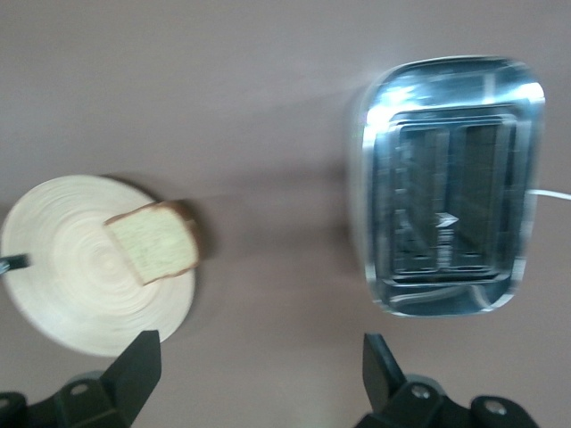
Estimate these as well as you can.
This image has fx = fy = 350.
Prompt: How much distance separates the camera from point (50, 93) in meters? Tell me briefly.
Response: 0.505 m from the camera.

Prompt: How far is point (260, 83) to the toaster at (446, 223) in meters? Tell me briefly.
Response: About 0.310 m.

